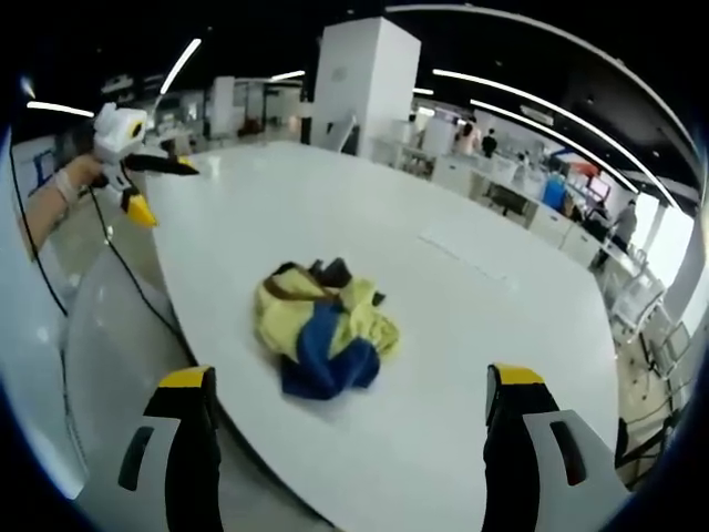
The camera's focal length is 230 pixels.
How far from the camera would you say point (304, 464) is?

18.1 centimeters.

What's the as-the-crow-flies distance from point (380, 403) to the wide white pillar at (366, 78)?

322.2 centimeters.

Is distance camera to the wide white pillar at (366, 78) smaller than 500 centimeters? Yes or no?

Yes.

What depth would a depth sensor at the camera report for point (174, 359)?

25.5 centimeters.

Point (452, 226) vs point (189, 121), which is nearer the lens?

Point (452, 226).

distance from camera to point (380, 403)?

25.4 centimeters.

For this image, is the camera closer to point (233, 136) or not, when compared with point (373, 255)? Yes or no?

No.

